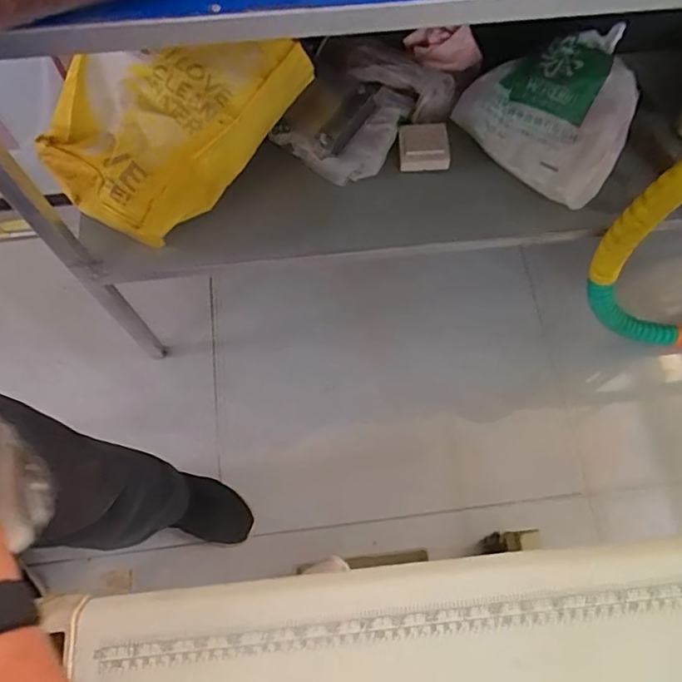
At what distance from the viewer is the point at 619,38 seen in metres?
0.944

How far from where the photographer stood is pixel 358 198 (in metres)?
1.014

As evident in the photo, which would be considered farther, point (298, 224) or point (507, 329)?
point (507, 329)

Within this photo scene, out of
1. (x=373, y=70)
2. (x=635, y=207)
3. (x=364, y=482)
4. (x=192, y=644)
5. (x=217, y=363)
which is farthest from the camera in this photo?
(x=364, y=482)

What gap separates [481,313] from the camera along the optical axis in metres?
1.451

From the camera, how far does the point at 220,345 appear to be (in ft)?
4.576

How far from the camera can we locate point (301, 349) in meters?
1.423

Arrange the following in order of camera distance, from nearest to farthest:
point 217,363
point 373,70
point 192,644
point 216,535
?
point 192,644
point 373,70
point 216,535
point 217,363

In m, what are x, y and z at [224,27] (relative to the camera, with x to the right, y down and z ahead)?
(-0.111, -0.301, 0.540)

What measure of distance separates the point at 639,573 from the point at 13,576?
1.445 feet

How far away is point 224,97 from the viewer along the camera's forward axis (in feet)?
2.785

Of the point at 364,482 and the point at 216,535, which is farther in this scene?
the point at 364,482

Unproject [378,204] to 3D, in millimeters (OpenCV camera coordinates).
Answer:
(68, -244, 1007)

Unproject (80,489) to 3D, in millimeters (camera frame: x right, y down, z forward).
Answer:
(-359, 204, 776)

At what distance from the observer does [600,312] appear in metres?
1.279

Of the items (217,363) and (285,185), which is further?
(217,363)

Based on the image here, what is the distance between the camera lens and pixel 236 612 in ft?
1.439

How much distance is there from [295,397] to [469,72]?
874 millimetres

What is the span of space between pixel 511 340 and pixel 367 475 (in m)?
0.560

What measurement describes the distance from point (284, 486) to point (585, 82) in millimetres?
1261

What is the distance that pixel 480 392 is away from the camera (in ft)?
5.074

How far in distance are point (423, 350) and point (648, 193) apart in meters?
0.683

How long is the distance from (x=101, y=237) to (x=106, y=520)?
1.532 feet
